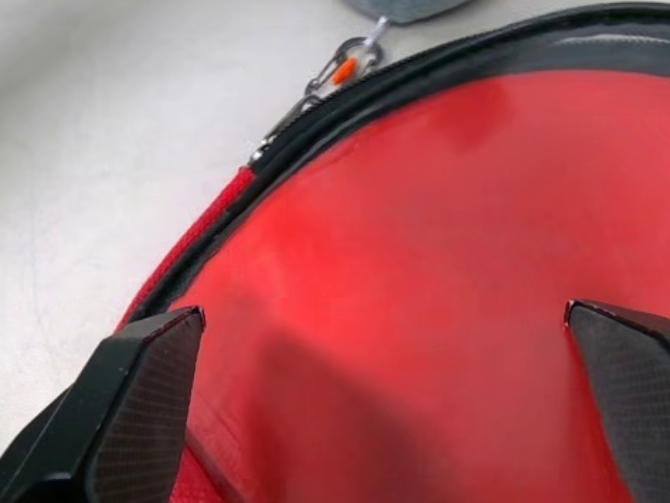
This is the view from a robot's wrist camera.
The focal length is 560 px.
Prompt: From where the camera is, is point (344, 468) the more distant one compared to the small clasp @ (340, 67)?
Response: no

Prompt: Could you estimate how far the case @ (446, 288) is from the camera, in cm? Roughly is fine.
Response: 11

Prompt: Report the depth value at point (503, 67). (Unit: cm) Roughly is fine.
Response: 15

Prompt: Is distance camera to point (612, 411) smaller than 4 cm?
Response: no

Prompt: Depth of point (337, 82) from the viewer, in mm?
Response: 170

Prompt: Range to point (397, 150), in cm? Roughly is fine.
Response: 13

